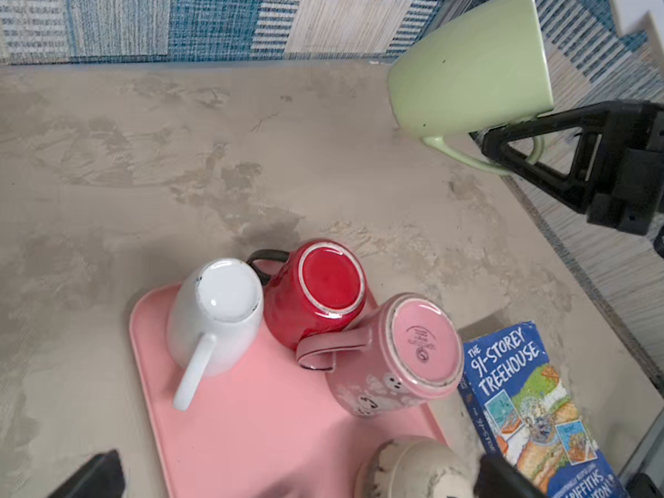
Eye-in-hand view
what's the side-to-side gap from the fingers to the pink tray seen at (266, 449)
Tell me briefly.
Should be 2.7 cm left.

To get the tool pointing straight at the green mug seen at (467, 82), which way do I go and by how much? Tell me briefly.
Correction is 11.8 cm right and 5.4 cm up.

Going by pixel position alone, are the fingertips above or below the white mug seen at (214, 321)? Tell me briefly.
In the frame, the fingertips are below the white mug seen at (214, 321).

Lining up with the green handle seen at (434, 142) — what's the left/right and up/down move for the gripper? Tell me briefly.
Correction is 11.1 cm right and 0.7 cm up.

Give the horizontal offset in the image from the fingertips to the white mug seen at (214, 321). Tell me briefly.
I'd say 6.0 cm left.

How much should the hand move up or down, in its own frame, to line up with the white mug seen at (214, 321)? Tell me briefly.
Move 10.1 cm down.

